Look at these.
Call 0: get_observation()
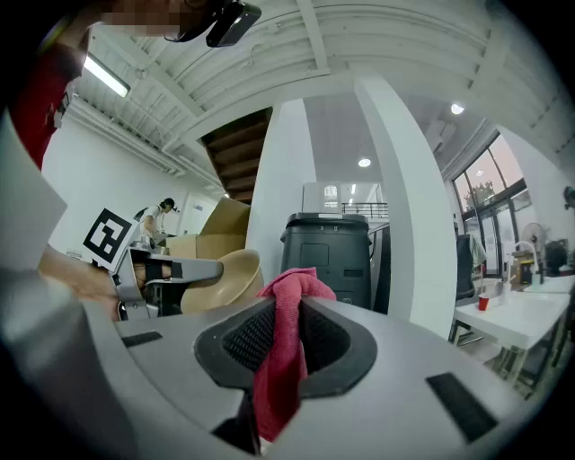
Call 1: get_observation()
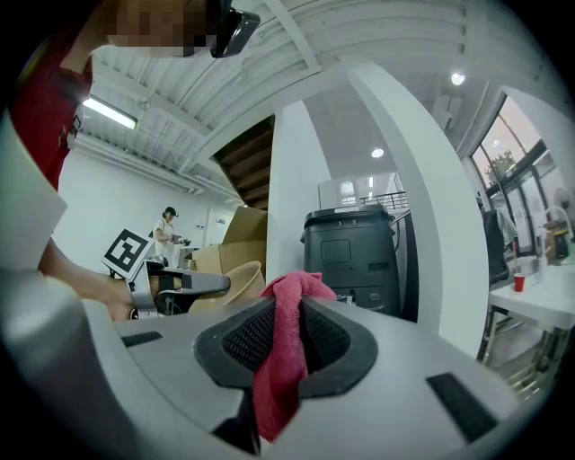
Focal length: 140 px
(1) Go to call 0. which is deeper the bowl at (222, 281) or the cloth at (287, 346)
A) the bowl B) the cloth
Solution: A
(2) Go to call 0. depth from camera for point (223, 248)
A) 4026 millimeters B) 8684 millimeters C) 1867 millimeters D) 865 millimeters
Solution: D
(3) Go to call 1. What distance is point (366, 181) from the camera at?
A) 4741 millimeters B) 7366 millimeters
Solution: A
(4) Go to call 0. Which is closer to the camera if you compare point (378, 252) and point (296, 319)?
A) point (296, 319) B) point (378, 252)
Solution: A
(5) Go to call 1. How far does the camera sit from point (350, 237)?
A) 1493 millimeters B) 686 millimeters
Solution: B
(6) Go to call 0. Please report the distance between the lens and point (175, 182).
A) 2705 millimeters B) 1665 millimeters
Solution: A
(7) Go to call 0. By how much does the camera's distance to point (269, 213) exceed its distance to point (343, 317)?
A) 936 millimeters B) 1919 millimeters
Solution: A
